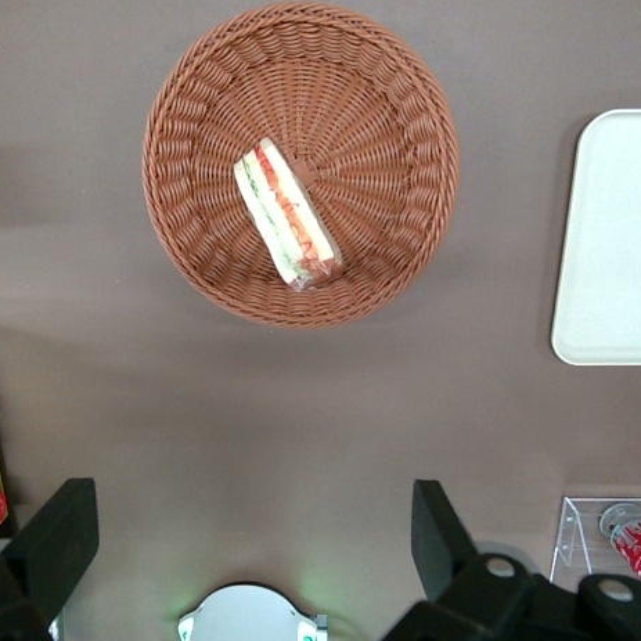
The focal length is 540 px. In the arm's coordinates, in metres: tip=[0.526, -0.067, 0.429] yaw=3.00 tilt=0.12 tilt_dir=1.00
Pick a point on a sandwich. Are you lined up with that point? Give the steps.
Sandwich: pixel (285, 215)
Going straight down, the gripper lands at: (300, 280)
Offset right in the picture ≈ -0.013 m
Offset up in the picture ≈ 0.051 m
Picture right, in the arm's axes = (cos(yaw), sin(yaw)) = (cos(3.00), sin(3.00)) = (-0.990, 0.141)
Picture up, in the arm's axes = (-sin(yaw), cos(yaw)) = (-0.141, -0.990)
Move = offset right × picture right + offset up × picture up = -0.013 × (-0.990, 0.141) + 0.051 × (-0.141, -0.990) = (0.006, -0.052) m
New position = tip + move = (0.526, -0.067) + (0.006, -0.052) = (0.532, -0.119) m
Distance to move = √(0.006² + (-0.052)²) = 0.052 m
Lined up (within 0.02 m)? 0.052 ≥ 0.02, so no
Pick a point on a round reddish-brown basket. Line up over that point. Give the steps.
Round reddish-brown basket: pixel (184, 129)
Going straight down, the gripper lands at: (300, 280)
Offset right in the picture ≈ -0.113 m
Offset up in the picture ≈ 0.127 m
Picture right, in the arm's axes = (cos(yaw), sin(yaw)) = (cos(3.00), sin(3.00)) = (-0.990, 0.141)
Picture up, in the arm's axes = (-sin(yaw), cos(yaw)) = (-0.141, -0.990)
Move = offset right × picture right + offset up × picture up = -0.113 × (-0.990, 0.141) + 0.127 × (-0.141, -0.990) = (0.094, -0.142) m
New position = tip + move = (0.526, -0.067) + (0.094, -0.142) = (0.620, -0.209) m
Distance to move = √(0.094² + (-0.142)²) = 0.170 m
Lined up before moving (within 0.02 m)? 0.170 ≥ 0.02, so no
